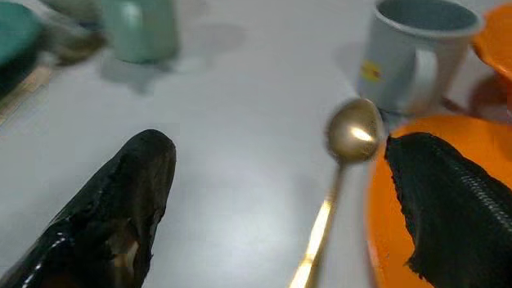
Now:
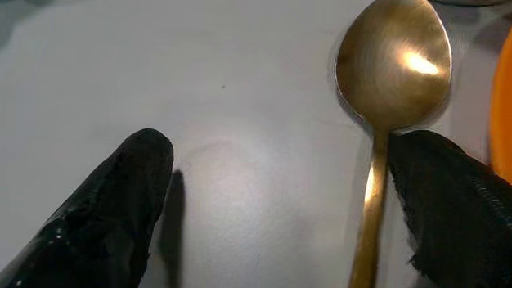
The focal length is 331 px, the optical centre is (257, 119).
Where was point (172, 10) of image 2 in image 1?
[237, 87]
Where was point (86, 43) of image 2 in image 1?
[191, 98]
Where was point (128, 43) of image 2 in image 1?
[212, 102]
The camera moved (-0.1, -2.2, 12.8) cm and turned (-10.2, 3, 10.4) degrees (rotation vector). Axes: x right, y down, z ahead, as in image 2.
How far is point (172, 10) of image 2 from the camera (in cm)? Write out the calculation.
In image 1: (237, 87)
Lens distortion: small
Corrected for the turn = (237, 87) rotated by (10.2, -3, -10.4) degrees = (207, 32)
Parallax in x = 207 - 172 = 35 px
Pixels from centre = 207 - 257 = -50 px
Depth = (focal length * move right - pixels from centre * move ahead) / parallax = (331 * (-0.1) - (-50) * 12.8) / 35 = (-33.1 - (-640)) / 35 = 606.9 / 35 = 17.3 cm
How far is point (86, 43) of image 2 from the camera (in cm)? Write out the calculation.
In image 1: (191, 98)
Lens distortion: small
Corrected for the turn = (191, 98) rotated by (10.2, -3, -10.4) degrees = (163, 52)
Parallax in x = 163 - 86 = 77 px
Pixels from centre = 163 - 257 = -94 px
Depth = (focal length * move right - pixels from centre * move ahead) / parallax = (331 * (-0.1) - (-94) * 12.8) / 77 = (-33.1 - (-1203.2)) / 77 = 1170.1 / 77 = 15.2 cm
